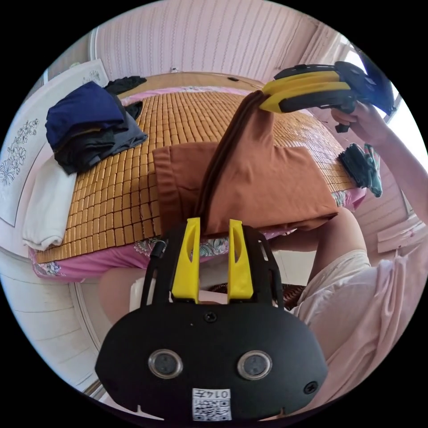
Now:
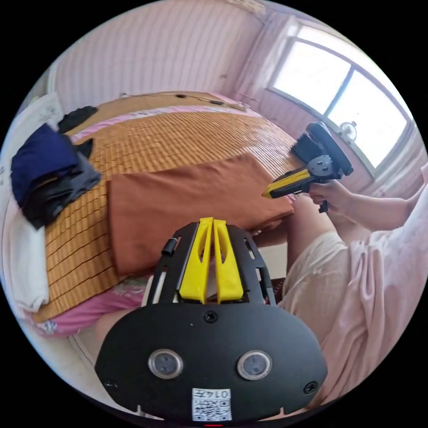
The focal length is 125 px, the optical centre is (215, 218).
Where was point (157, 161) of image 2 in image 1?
[205, 133]
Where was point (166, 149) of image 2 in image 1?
[216, 124]
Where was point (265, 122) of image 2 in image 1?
[316, 122]
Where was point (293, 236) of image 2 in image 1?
[325, 244]
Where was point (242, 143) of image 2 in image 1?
[292, 137]
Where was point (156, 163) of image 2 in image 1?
[204, 135]
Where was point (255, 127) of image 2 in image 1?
[306, 125]
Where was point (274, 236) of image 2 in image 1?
[303, 240]
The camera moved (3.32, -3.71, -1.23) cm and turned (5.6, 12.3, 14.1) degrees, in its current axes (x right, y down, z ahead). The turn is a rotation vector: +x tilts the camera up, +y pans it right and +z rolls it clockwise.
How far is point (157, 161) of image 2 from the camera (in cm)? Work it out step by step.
In image 1: (205, 133)
Lens distortion: too large to triangulate
Depth ≈ 50.8 cm
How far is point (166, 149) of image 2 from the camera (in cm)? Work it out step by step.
In image 1: (216, 124)
Lens distortion: too large to triangulate
Depth ≈ 57.0 cm
